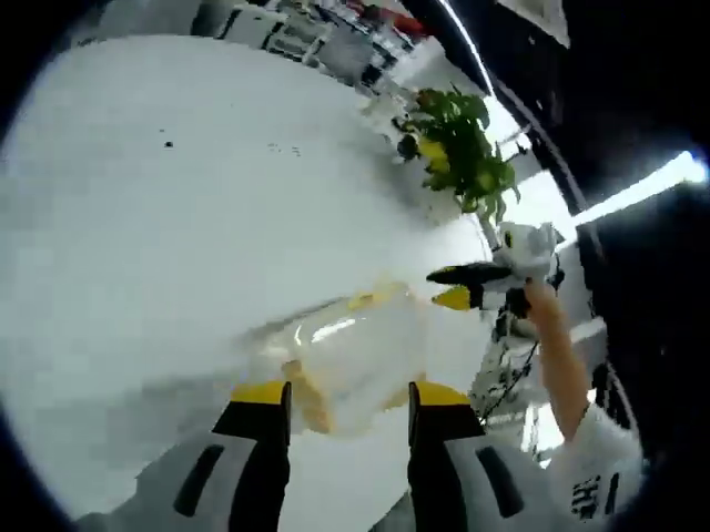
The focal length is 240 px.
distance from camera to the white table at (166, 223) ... 16.5 centimeters
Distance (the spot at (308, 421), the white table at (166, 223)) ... 24.2 centimeters
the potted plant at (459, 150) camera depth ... 45.0 centimeters
